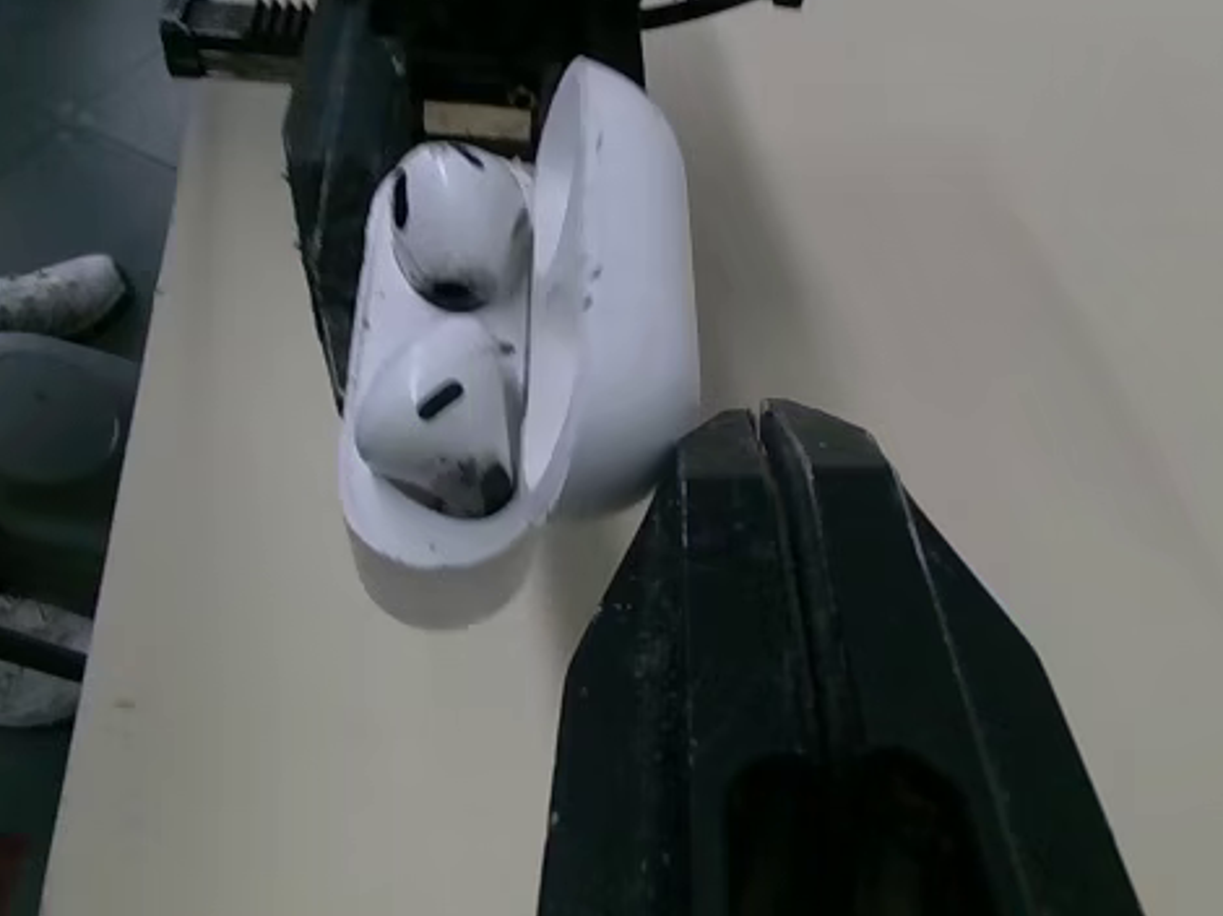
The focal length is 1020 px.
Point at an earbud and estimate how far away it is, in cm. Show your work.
Location: (435, 409)
Opposite edges: (434, 329), (434, 508)
Size in pixels = 508 - 329 = 179 px
Physical size ≈ 1.6 cm
Distance from the camera = focal length * physical size / size in pixels = 1020 * 1.6 / 179 = 9.1 cm
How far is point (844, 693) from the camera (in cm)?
6.0
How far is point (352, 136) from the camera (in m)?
0.134
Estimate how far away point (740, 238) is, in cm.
27.6
